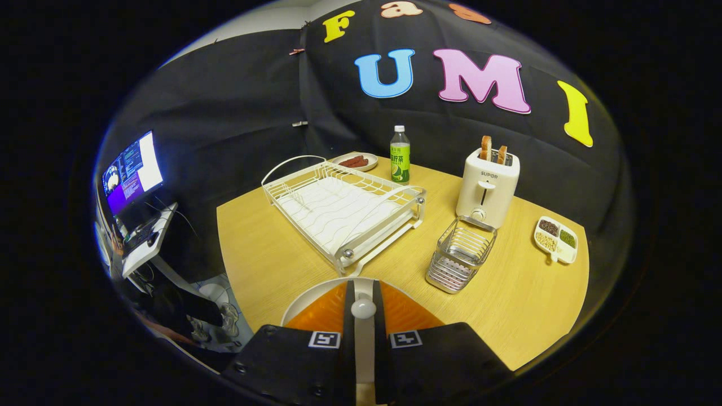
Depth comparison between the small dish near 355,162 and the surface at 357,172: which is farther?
the small dish near 355,162

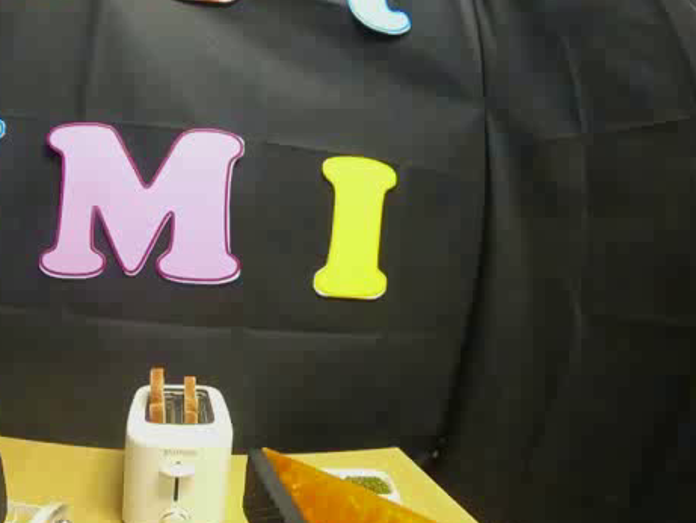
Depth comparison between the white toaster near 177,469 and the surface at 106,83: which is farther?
the surface at 106,83

